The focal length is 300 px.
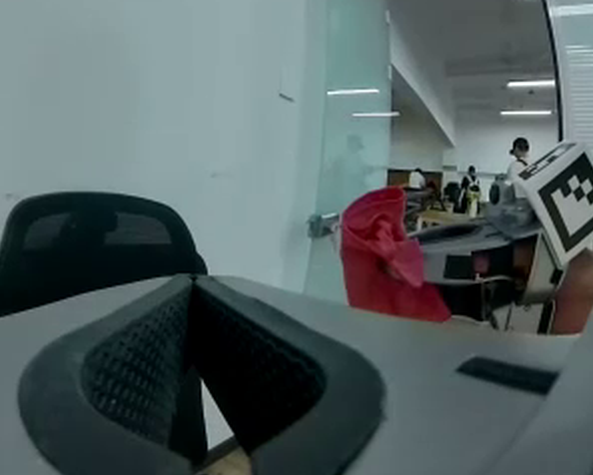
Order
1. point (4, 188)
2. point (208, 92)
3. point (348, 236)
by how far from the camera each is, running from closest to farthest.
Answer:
point (348, 236) → point (4, 188) → point (208, 92)

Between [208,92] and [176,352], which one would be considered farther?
[208,92]

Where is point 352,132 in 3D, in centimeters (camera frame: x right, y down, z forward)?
(26.0, -43.8, 130.8)

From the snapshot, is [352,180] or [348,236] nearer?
[348,236]

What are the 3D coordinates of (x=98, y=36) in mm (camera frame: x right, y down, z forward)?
(-364, -371, 397)

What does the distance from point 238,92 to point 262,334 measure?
80.6cm

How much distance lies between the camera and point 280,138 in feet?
3.169

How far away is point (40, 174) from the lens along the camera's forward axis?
0.392 meters

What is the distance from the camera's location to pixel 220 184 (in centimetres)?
77.9

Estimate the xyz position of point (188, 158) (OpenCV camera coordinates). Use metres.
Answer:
(-0.250, -0.179, 0.668)

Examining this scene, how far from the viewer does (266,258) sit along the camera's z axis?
102.9 cm

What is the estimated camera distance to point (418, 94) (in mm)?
3528

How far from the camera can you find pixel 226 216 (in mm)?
824

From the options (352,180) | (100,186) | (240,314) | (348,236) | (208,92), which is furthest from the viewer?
(352,180)

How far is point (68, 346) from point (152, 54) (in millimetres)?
658

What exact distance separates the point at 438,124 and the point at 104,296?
6.017m

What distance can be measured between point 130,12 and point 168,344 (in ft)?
2.166

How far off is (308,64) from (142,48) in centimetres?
72.2

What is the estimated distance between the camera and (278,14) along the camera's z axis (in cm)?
84.6

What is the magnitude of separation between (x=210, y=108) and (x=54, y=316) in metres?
0.723

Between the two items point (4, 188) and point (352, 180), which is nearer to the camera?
point (4, 188)

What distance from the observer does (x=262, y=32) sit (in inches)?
31.36

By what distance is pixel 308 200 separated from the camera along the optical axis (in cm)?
118.8
